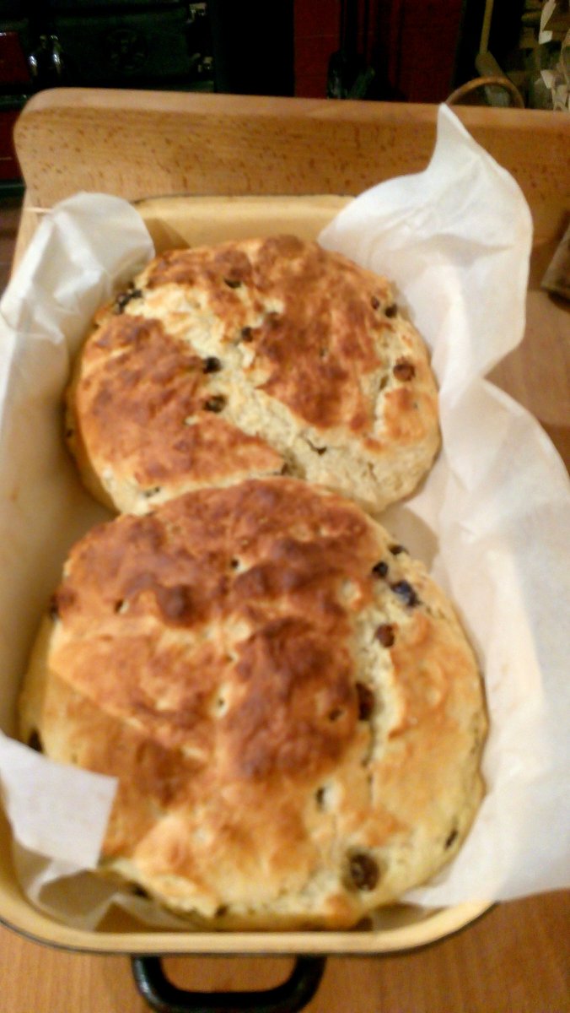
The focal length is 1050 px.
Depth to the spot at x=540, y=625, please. Approximately 42.9 centimetres.
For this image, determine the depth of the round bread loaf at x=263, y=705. The depth is 40.8 centimetres.
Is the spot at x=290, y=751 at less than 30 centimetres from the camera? Nope
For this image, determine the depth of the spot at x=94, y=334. Around 53.5 centimetres.
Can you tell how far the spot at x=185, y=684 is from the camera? Looks like 41.6 centimetres.
